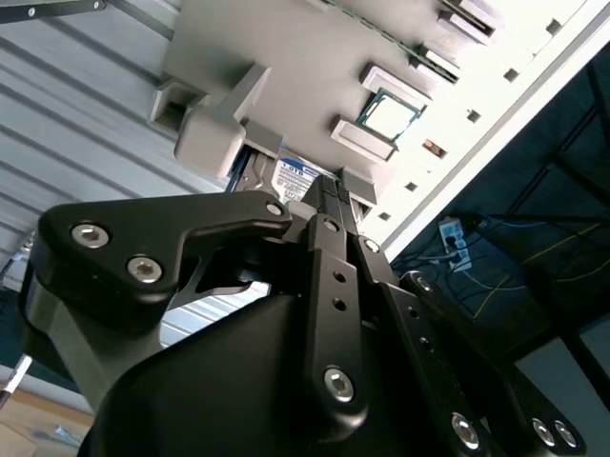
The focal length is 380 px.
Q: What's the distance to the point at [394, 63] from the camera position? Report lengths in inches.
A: 11.4
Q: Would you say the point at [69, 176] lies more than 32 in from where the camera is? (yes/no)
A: no
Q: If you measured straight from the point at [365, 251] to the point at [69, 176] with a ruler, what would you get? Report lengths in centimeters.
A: 35.3
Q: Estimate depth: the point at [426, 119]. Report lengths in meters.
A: 0.311
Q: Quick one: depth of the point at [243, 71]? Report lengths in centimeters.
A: 29.9
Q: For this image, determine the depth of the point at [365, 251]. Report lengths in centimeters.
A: 12.7
